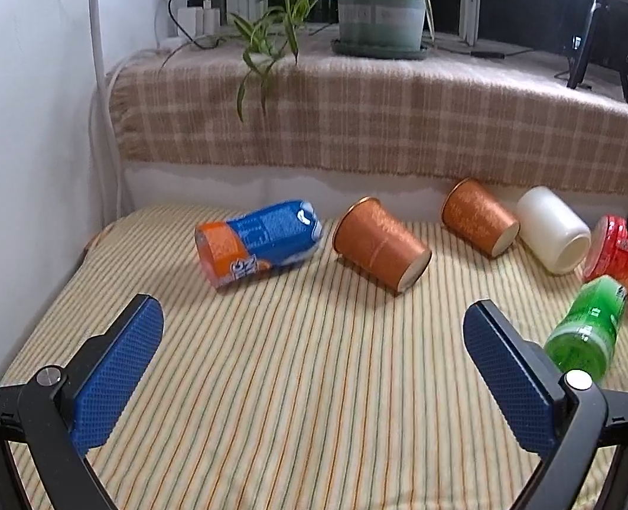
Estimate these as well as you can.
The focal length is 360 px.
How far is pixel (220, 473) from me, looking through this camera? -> 214 mm.
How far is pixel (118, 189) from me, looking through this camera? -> 483 mm.
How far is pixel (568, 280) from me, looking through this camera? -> 363 mm.
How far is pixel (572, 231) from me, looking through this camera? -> 334 mm.
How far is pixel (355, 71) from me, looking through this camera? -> 371 mm.
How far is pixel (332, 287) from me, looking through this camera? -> 370 mm.
